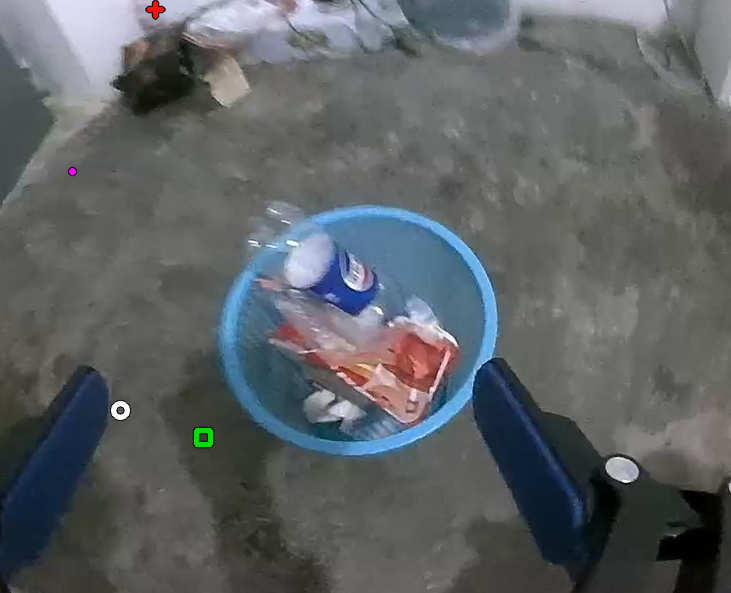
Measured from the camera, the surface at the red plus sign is 101.3 cm away.
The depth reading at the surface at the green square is 61.7 cm.
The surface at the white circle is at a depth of 64.6 cm.
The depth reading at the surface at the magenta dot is 95.5 cm.
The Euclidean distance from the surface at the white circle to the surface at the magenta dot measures 63.4 cm.
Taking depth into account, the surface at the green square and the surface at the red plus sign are 105.3 cm apart.
